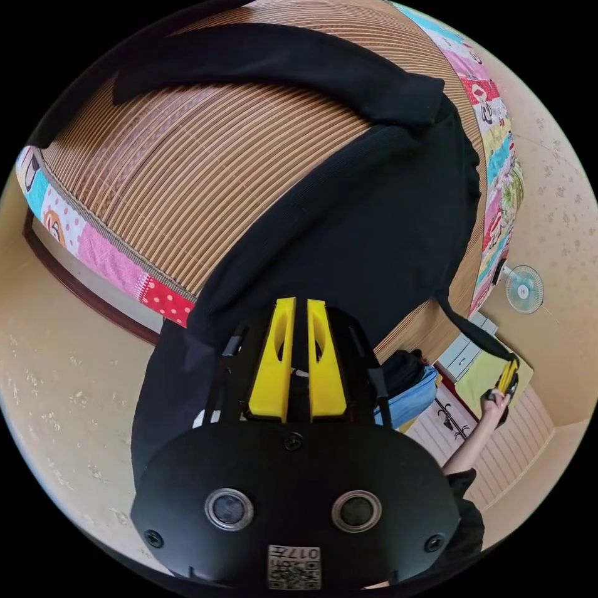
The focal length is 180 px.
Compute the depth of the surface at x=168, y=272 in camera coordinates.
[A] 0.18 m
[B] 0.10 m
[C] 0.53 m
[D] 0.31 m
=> A
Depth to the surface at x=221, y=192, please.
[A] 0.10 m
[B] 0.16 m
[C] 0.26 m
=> B
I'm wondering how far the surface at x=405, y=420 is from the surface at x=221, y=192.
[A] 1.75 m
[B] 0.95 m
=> B
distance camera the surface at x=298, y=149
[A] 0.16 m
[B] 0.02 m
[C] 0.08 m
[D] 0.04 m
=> A
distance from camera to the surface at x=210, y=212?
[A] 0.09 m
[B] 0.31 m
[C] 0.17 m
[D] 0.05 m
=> C
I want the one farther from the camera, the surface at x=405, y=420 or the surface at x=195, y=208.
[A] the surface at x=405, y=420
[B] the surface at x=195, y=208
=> A
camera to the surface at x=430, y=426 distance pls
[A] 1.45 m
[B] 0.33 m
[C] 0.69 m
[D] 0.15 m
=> A
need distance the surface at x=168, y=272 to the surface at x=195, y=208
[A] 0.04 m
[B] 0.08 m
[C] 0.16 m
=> B
